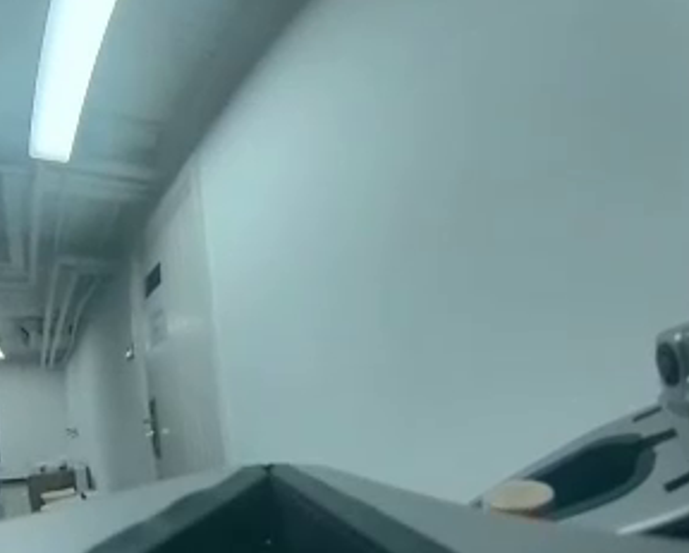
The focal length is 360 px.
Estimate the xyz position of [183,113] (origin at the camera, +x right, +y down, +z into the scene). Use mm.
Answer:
(-675, -725, 1395)

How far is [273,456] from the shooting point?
886mm

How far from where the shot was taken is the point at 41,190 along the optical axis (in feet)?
4.146

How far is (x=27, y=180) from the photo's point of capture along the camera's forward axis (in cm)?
121.1

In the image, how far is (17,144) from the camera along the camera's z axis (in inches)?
45.85

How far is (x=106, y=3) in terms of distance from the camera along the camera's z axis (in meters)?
0.706

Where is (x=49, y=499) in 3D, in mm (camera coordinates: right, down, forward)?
(-2301, 1831, 1982)

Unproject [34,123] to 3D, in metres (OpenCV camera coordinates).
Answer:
(-1.038, -0.561, 0.912)

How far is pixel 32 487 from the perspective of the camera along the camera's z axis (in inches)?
77.60

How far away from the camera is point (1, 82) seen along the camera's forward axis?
0.895 meters

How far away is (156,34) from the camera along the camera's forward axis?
1.045 meters

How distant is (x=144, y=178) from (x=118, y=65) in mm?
516

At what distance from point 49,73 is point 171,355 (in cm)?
112.5

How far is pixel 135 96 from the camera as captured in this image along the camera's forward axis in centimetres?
124.2
